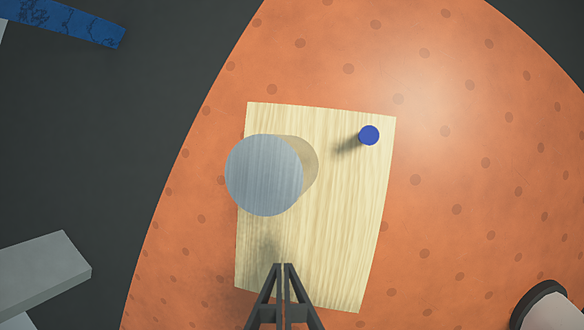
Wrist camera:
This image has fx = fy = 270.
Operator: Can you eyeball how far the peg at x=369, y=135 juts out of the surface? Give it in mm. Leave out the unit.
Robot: 60
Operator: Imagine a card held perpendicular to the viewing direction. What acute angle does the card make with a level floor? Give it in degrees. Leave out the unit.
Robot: 14
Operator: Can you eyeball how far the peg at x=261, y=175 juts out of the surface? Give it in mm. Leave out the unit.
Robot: 58
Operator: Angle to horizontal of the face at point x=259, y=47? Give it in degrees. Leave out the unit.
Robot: 0
